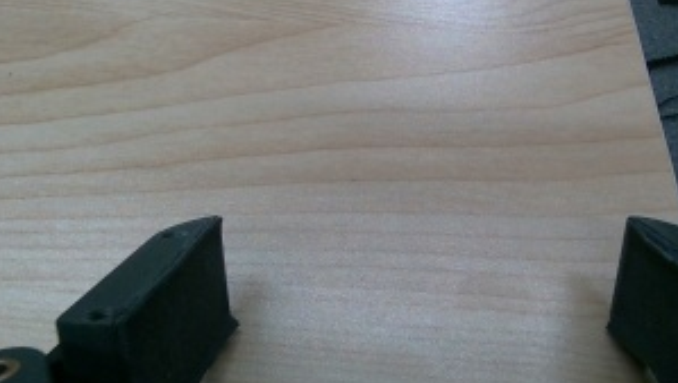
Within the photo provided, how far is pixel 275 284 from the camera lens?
10.8 centimetres

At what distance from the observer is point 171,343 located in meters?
0.07

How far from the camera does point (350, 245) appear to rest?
0.366ft

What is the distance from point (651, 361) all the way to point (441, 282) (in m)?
0.04

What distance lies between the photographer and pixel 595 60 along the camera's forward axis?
0.441ft

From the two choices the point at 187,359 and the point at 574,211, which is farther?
the point at 574,211

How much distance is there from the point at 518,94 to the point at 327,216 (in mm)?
62

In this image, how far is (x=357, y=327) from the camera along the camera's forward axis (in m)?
0.10

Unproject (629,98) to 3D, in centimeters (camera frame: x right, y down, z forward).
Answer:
(7.8, -2.5, 12.7)

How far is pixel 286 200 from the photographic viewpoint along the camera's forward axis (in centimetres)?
11.9

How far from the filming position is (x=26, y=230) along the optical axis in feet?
0.39

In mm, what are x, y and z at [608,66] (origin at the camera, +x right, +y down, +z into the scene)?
(75, -35, 133)

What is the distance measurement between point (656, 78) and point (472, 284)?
1.13 m

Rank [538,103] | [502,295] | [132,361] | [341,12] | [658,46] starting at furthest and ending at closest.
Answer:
[658,46], [341,12], [538,103], [502,295], [132,361]

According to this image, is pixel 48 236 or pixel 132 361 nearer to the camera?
pixel 132 361

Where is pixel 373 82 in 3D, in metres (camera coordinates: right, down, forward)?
(0.010, -0.030, 0.136)

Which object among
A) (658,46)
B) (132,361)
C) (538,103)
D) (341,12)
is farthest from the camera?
(658,46)

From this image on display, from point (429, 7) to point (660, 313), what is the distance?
0.11 meters

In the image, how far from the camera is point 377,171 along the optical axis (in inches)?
4.77

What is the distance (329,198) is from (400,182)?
0.02 metres

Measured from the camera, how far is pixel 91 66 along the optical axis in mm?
146

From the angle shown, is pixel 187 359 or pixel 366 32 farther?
pixel 366 32
